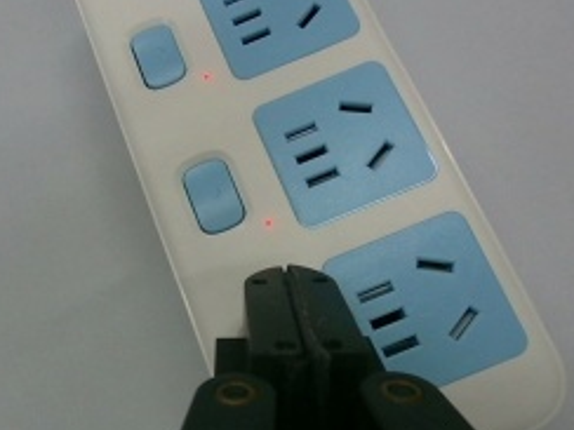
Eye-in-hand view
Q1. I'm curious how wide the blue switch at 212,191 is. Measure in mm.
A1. 11 millimetres

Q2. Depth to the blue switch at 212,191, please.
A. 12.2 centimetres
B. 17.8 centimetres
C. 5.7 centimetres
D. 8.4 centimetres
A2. A

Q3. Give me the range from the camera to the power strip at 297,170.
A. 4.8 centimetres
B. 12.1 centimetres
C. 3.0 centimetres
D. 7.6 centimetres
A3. B

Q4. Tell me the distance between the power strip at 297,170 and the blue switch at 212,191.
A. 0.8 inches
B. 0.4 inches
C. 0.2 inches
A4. A

